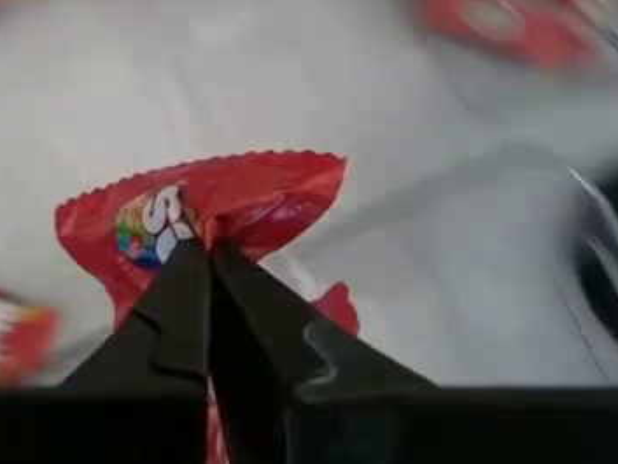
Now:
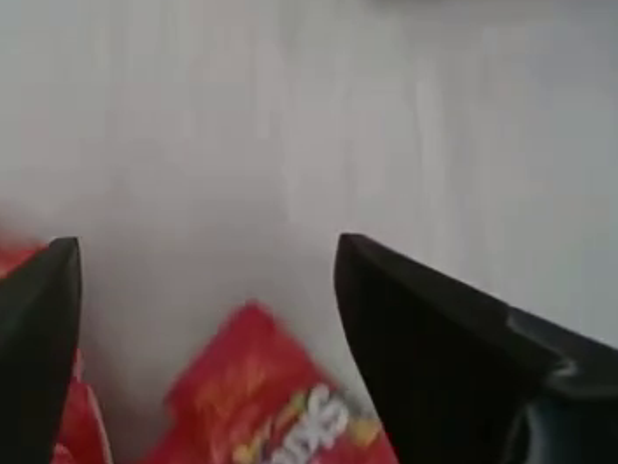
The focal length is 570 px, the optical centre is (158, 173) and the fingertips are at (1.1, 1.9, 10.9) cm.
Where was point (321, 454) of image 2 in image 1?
[3, 338]
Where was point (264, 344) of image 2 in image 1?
out of view
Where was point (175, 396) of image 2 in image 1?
out of view
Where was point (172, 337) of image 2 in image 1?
out of view
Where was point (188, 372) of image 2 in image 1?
out of view
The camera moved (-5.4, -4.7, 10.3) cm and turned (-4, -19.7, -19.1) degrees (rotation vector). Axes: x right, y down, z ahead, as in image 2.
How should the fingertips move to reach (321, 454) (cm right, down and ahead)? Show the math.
Same point in image 1: (3, 338)
Lens distortion: small
Without the rotation = (3, 338) rotated by (4, 19.7, 19.1) degrees = (164, 265)
Parallax in y = 265 - 454 = -189 px
Pixels from centre = 265 - 173 = 92 px
Depth = (focal length × move down - pixels from centre × move ahead) / parallax = (570 × (-4.7) - 92 × 10.3) / (-189) = (-2679 - 947.6) / (-189) = -3626.6 / (-189) = 19.2 cm
Right of the camera = (x - centre x) × depth / focal length = (321 - 158) × 19.2 / 570 = 5.5 cm
Down from the camera = (y - centre y) × depth / focal length = (454 - 173) × 19.2 / 570 = 9.5 cm
From the fingertips = (right, down, depth) - fingertips = (5.5, 9.5, 19.2) - (1.1, 1.9, 10.9) = (4.4, 7.6, 8.3) cm
Between the fingers? no
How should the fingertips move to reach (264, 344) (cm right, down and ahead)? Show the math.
Same point in image 1: out of view, so can't triangulate
Depth by eye ≈ 20.1 cm
Right of the camera = (x - centre x) × depth / focal length = (264 - 158) × 20.1 / 570 = 3.7 cm
Down from the camera = (y - centre y) × depth / focal length = (344 - 173) × 20.1 / 570 = 6.0 cm
From the fingertips = (right, down, depth) - fingertips = (3.7, 6.0, 20.1) - (1.1, 1.9, 10.9) = (2.6, 4.1, 9.2) cm
Between the fingers? no
